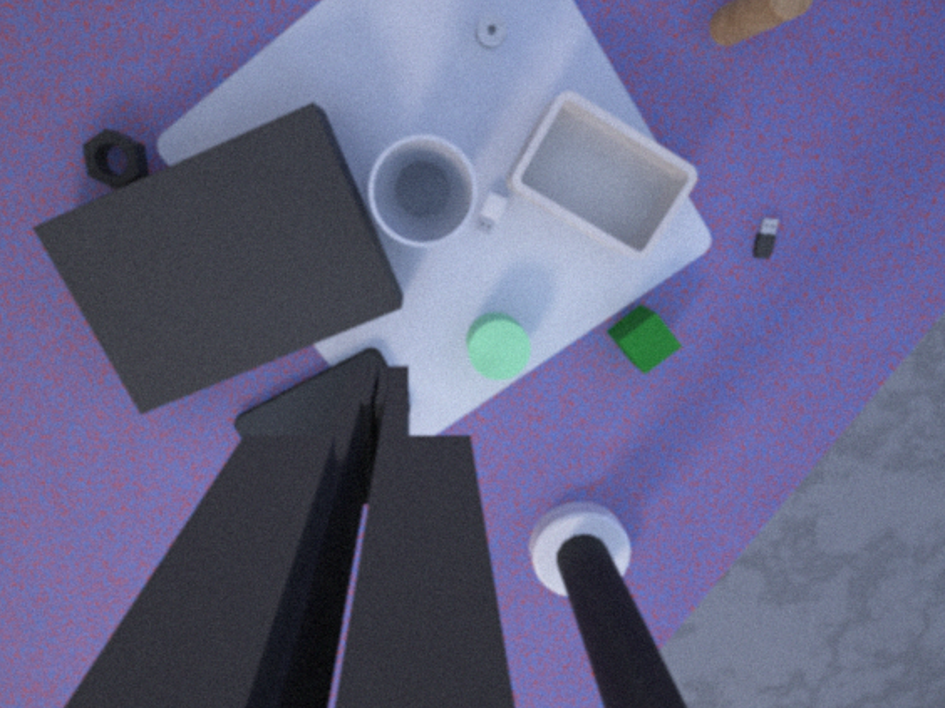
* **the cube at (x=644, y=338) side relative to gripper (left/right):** Right.
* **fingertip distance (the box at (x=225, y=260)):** 14 in.
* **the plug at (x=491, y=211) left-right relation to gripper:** Right.
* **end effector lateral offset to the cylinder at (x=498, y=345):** 3 in to the right.
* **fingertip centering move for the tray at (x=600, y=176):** 6 in to the right; 2 in up.
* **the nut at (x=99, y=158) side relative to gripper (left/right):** Left.
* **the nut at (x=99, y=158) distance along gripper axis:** 14 in.
